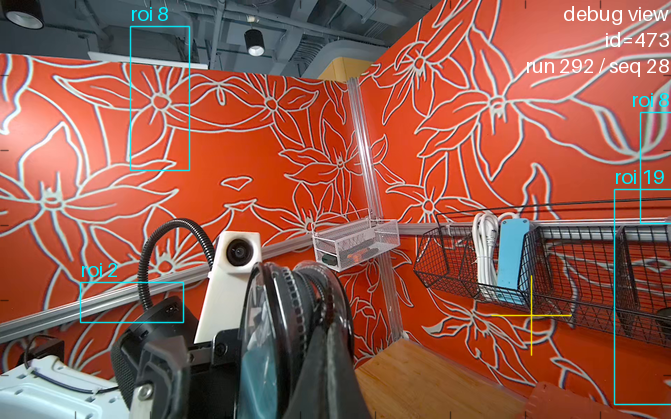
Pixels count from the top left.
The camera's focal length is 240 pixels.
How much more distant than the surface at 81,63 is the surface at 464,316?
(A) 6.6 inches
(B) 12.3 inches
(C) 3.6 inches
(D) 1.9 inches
A
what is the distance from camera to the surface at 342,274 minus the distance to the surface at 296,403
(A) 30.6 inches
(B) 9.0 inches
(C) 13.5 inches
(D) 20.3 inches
A
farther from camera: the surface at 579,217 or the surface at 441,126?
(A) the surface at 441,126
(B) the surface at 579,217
A
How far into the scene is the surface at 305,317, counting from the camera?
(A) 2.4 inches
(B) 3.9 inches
B
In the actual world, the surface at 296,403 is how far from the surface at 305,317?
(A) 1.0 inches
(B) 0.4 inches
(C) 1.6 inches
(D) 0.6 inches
C
